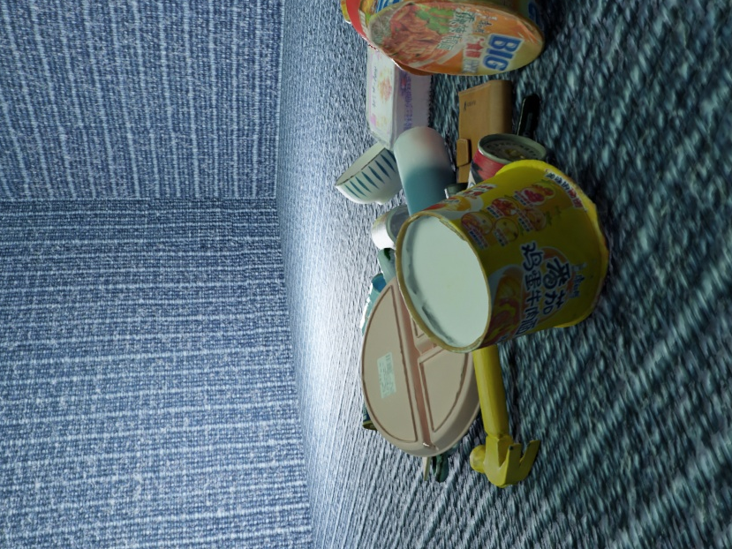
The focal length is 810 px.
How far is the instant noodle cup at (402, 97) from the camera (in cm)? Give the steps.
Edge pixels: (391, 59), (387, 148)
Actual span ≈ 12.1 cm
Apparent span = √((391 − 387)² + (148 − 59)²) = 89 px
Depth = focal length × actual span / apparent span = 810 × 12.1 / 89 = 110.1 cm
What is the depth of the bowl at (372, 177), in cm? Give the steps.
Edge pixels: (345, 197), (392, 153)
Actual span ≈ 9.3 cm
Apparent span = √((392 − 345)² + (197 − 153)²) = 64 px
Depth = focal length × actual span / apparent span = 810 × 9.3 / 64 = 117.7 cm
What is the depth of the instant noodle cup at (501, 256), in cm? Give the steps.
Edge pixels: (400, 287), (600, 226)
Actual span ≈ 15.9 cm
Apparent span = √((600 − 400)² + (287 − 226)²) = 209 px
Depth = focal length × actual span / apparent span = 810 × 15.9 / 209 = 61.6 cm
